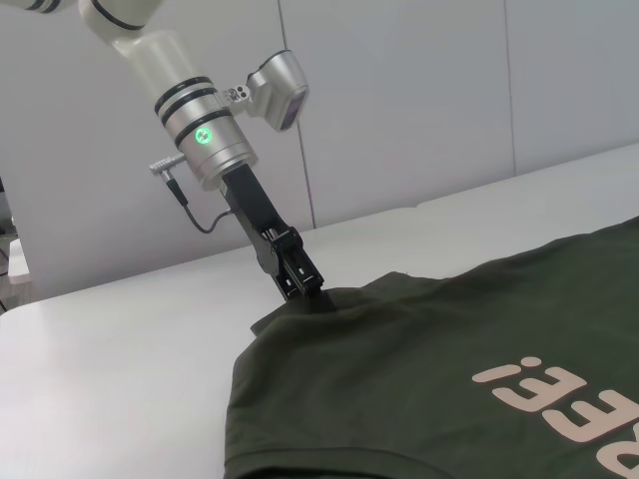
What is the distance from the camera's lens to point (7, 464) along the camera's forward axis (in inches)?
15.99

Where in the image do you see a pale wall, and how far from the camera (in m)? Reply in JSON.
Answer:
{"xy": [399, 100], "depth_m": 0.952}

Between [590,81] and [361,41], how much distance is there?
0.451m

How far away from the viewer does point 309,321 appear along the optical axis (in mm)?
505

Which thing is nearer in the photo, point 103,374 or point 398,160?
point 103,374

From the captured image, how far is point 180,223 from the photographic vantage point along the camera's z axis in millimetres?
858

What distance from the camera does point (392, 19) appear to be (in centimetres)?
92.3

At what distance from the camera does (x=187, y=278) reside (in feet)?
2.510

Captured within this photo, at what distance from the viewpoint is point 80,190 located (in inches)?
31.56

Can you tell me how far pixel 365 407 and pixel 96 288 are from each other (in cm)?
50.4

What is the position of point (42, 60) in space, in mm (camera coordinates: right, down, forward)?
(-349, -225, 755)

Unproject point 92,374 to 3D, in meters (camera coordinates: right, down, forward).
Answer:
(-0.201, 0.115, 0.528)

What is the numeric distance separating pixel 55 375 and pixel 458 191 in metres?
0.703

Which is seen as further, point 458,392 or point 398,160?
point 398,160

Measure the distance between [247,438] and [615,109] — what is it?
1007 millimetres

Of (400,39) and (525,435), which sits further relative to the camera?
(400,39)

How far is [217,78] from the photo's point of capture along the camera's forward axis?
2.755 feet

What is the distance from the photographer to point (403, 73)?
0.946m
